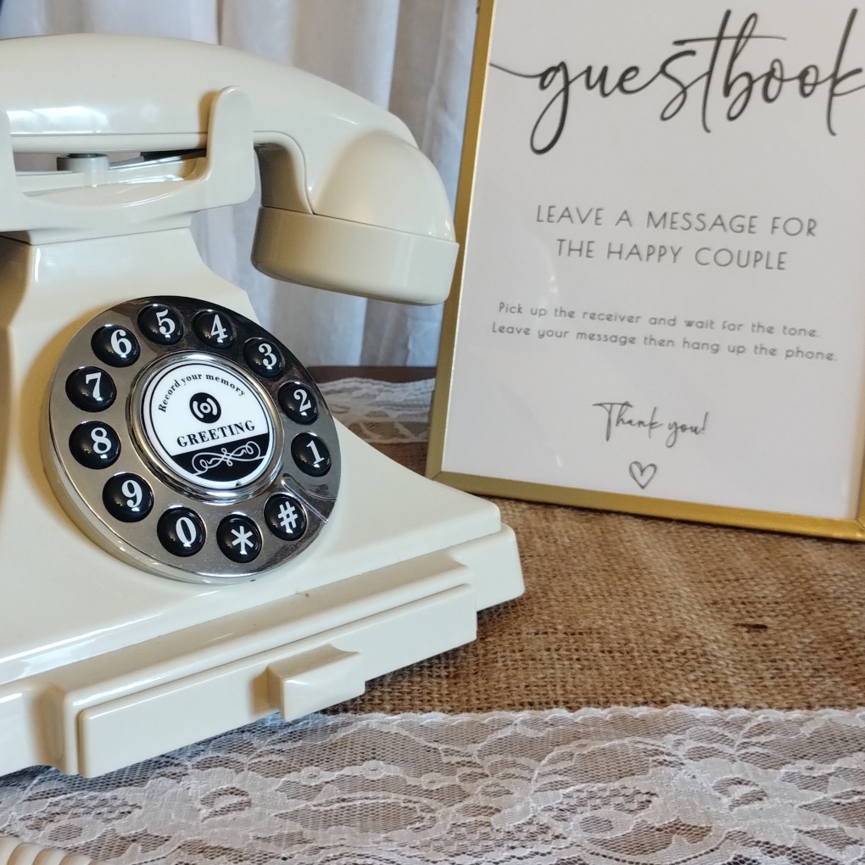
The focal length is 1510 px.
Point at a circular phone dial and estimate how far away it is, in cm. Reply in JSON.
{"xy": [189, 442], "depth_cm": 40.3}
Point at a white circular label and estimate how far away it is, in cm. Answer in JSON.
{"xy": [209, 424], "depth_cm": 40.8}
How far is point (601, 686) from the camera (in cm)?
41.1
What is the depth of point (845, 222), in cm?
51.5
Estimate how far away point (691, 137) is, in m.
0.53
